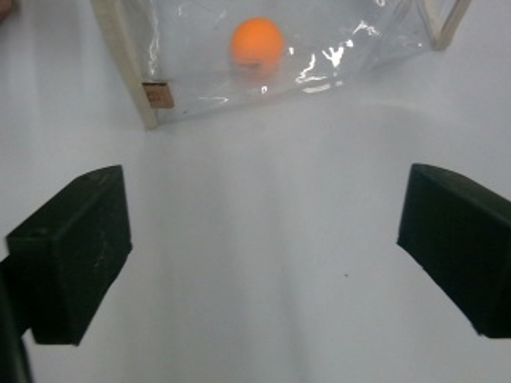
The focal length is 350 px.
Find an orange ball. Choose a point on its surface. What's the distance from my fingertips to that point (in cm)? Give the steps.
Where the fingertips would meet: at (268, 211), depth: about 11.2 cm
Orange ball: at (256, 43), depth: about 27.3 cm
Ahead = object depth - fingertip depth = 27.3 - 11.2 = 16.1 cm
Right of the fingertips: about 0.4 cm
Down from the fingertips: about -12.3 cm
Distance = sqrt(ahead^2 + right^2 + down^2) = sqrt(16.1^2 + 0.4^2 + (-12.3)^2) = 20.3 cm
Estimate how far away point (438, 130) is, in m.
0.262
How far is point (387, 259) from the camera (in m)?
0.252
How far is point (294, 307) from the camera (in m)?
0.255
